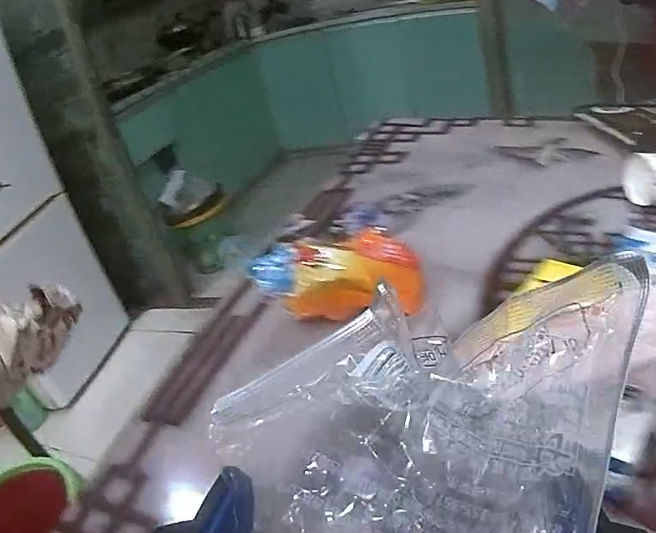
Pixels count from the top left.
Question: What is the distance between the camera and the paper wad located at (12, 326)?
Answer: 21.2 centimeters.

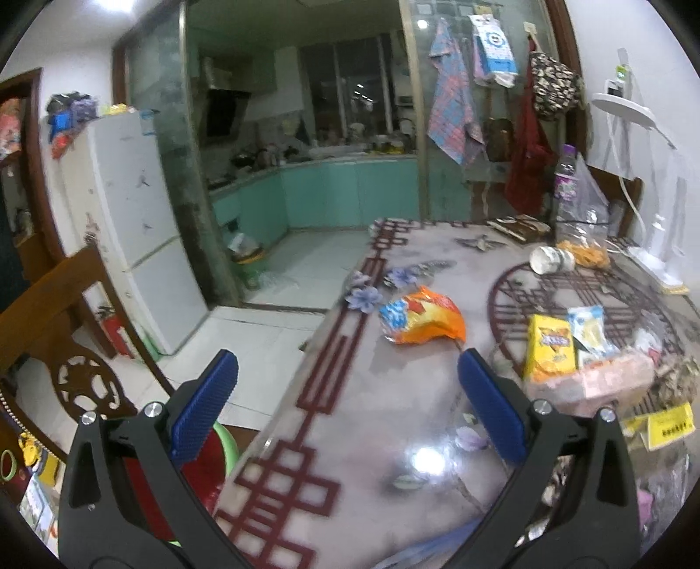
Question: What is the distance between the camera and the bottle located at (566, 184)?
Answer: 42.6 centimeters.

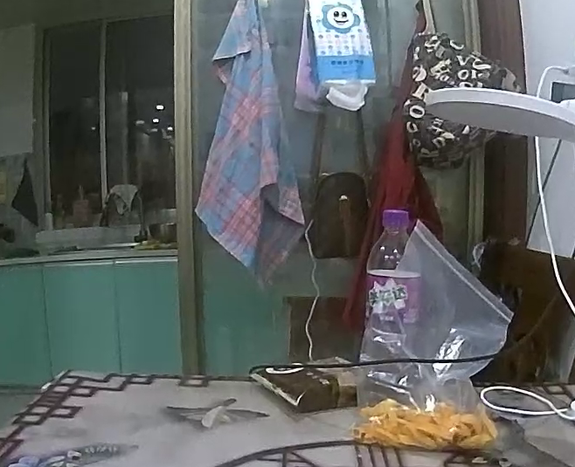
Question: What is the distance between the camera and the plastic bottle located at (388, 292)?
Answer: 60.7 centimeters.

